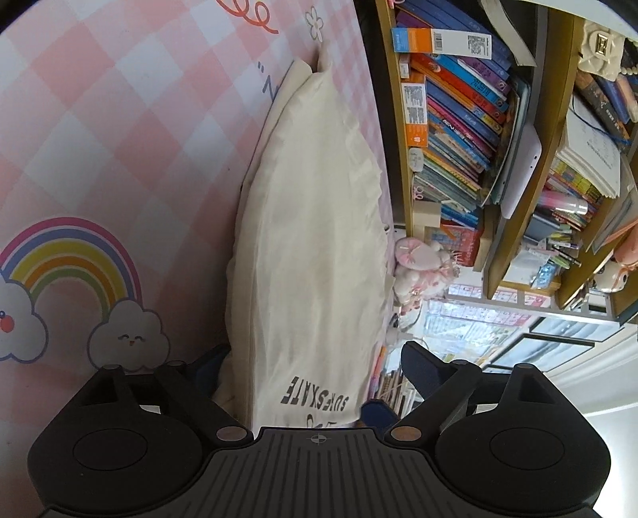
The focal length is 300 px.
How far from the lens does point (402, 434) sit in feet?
0.200

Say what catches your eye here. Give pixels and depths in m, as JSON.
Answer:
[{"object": "garment", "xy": [311, 238], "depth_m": 0.233}]

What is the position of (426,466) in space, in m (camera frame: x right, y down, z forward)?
(0.021, 0.038, 0.048)

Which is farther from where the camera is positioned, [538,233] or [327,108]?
[538,233]

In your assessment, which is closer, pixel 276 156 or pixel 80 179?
pixel 80 179

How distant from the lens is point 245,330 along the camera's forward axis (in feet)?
0.456

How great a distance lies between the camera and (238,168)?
152 mm

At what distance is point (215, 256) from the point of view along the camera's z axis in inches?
5.79

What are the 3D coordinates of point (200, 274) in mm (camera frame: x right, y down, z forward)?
(-58, -1, 138)

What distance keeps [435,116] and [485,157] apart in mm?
142

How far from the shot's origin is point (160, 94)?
9.3cm

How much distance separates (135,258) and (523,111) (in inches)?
22.55

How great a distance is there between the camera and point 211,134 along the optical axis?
12.7 cm

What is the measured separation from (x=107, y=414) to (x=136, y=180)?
83 millimetres

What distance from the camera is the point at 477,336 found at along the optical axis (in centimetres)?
197.5

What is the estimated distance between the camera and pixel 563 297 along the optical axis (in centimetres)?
75.7

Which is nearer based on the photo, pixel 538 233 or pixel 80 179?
pixel 80 179

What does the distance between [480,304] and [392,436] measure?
3.365 ft
